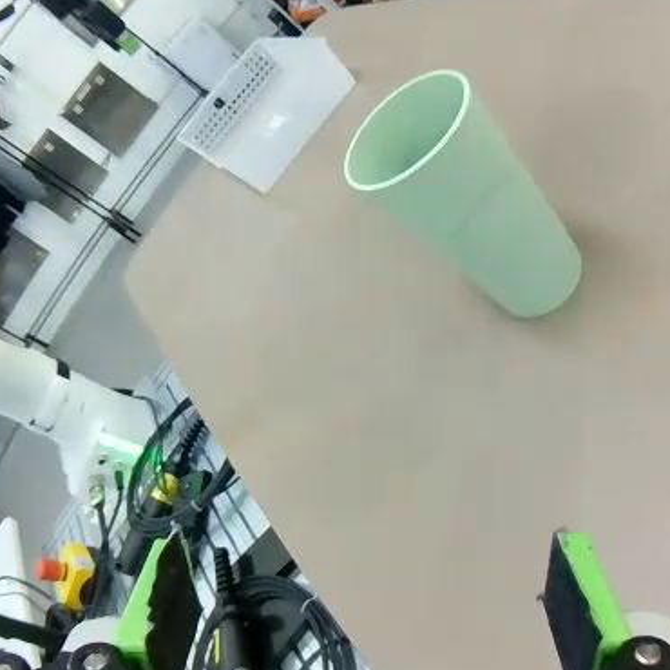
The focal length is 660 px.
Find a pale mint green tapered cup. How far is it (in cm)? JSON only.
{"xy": [430, 156], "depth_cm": 31.5}
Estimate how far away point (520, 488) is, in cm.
37.9
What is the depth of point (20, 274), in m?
3.693
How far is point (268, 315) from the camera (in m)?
0.662
